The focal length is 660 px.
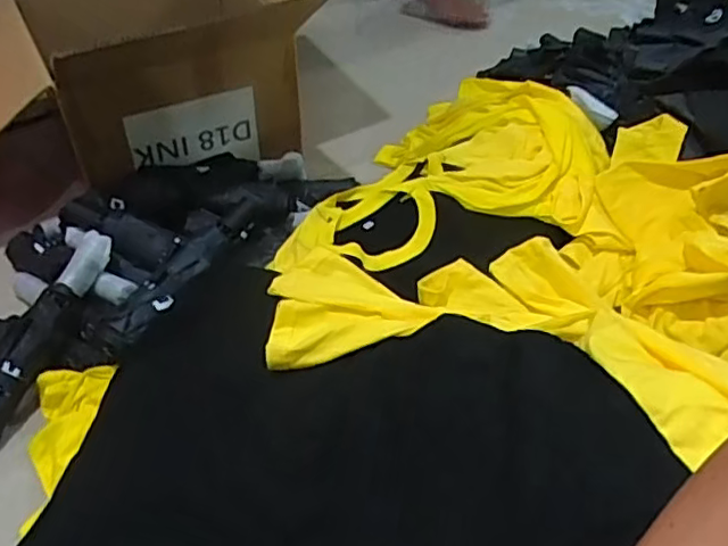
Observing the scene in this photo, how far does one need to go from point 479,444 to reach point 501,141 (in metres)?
0.558

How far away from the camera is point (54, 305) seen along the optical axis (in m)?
0.826

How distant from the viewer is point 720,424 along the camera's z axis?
441 mm

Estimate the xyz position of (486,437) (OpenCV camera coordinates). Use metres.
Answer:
(0.092, 0.124, 0.500)

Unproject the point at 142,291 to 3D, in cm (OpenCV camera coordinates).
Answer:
(-26.6, 2.2, 80.3)

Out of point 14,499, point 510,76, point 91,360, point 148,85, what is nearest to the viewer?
point 14,499

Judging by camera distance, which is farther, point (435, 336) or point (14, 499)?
point (14, 499)

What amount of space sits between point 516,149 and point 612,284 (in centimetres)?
23.2

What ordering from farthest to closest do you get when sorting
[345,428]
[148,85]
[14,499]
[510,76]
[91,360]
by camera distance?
[510,76] > [148,85] > [91,360] > [14,499] > [345,428]

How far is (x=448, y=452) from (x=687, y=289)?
15.91 inches

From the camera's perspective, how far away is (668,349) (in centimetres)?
50.4

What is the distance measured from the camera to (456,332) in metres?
0.598

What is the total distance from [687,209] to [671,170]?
55mm

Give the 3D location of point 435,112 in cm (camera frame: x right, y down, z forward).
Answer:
(13.3, -30.1, 122.7)

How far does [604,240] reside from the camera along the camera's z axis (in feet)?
2.764

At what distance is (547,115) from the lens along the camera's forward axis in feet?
3.155

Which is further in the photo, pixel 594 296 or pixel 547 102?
pixel 547 102

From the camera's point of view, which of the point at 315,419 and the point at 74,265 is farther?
the point at 74,265

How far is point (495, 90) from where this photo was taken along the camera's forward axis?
1085 mm

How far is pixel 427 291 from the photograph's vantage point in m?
0.784

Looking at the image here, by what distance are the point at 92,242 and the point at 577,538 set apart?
2.233ft

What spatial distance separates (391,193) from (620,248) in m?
0.306

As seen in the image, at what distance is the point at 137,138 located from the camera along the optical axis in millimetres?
999
